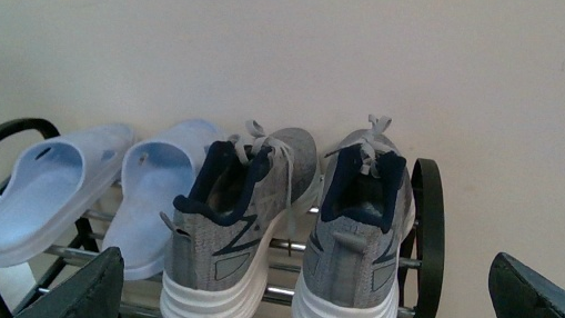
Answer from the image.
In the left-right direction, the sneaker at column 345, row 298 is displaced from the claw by 5 centimetres right.
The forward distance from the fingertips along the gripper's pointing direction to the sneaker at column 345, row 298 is 16 centimetres.
